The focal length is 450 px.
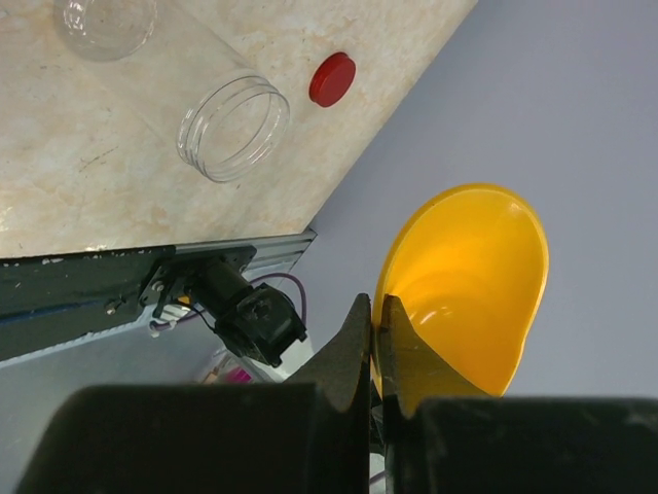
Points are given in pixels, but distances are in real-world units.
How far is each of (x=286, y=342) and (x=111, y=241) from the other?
223 mm

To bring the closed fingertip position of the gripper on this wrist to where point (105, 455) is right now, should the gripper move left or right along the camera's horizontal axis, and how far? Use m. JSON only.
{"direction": "left", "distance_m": 0.032}

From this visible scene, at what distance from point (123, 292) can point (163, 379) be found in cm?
35.4

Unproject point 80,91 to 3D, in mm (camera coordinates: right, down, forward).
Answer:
(-157, -99, 300)

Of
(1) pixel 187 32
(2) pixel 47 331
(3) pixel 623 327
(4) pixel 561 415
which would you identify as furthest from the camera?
(3) pixel 623 327

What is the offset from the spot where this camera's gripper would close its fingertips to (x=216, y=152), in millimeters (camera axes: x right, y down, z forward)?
(-75, -68, 91)

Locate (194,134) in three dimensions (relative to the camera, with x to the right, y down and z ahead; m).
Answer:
(-0.065, -0.056, 0.227)

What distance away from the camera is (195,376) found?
3.048ft

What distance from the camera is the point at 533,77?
28.03 inches

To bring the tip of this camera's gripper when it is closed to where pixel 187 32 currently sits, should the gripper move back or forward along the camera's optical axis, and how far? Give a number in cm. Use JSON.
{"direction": "forward", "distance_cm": 9.8}

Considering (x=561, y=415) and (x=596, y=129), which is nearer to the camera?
(x=561, y=415)

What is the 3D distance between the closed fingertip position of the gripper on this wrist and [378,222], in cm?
69.0

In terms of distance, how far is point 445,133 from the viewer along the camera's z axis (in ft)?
2.53

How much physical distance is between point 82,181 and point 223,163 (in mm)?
165

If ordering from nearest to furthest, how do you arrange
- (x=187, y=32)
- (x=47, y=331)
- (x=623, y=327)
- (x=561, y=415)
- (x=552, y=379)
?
(x=561, y=415)
(x=187, y=32)
(x=47, y=331)
(x=623, y=327)
(x=552, y=379)

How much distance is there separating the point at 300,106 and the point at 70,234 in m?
0.27

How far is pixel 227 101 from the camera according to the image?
22.1cm

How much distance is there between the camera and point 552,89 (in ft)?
2.30

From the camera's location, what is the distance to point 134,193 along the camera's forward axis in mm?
408

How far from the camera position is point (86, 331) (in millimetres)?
497

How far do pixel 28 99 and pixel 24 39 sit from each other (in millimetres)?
37

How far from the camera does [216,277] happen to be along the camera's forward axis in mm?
577

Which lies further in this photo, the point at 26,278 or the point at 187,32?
the point at 26,278

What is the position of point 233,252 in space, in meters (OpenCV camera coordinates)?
(-0.128, 0.008, 0.628)

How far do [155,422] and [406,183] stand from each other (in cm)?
79.7

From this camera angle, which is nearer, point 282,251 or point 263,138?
point 263,138

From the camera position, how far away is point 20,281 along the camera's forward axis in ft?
1.24
